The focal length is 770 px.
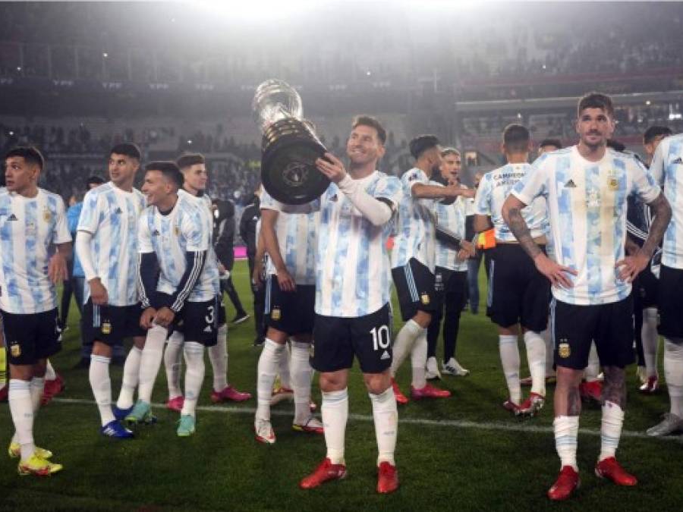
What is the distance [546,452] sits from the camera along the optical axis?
497 cm

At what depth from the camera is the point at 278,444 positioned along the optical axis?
5451 millimetres

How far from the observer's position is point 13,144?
115ft

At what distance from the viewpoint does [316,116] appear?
1646 inches

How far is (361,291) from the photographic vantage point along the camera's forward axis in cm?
436

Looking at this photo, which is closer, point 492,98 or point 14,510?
point 14,510

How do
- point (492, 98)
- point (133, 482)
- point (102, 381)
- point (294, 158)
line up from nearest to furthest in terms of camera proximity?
point (294, 158)
point (133, 482)
point (102, 381)
point (492, 98)

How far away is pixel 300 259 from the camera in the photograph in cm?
564

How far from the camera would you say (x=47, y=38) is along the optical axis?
35999 mm

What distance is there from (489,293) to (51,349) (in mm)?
3280

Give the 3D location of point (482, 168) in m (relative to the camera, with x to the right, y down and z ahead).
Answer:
(6.79, -4.25, 37.08)

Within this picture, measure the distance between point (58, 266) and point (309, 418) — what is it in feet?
6.80

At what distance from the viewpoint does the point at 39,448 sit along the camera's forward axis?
516cm

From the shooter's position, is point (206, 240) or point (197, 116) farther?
point (197, 116)

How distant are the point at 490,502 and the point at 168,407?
3.36 metres

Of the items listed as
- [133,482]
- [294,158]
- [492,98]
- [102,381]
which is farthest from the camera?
[492,98]

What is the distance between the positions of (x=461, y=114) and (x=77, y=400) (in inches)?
1382

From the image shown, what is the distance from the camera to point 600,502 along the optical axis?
4062 mm

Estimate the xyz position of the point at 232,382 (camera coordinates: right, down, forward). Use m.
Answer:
(-1.07, 1.24, 7.61)

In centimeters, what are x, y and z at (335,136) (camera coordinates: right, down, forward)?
(-28, -589, 3818)

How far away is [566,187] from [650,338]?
2.94 metres

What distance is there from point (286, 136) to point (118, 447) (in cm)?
290

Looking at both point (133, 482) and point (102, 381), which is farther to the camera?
point (102, 381)
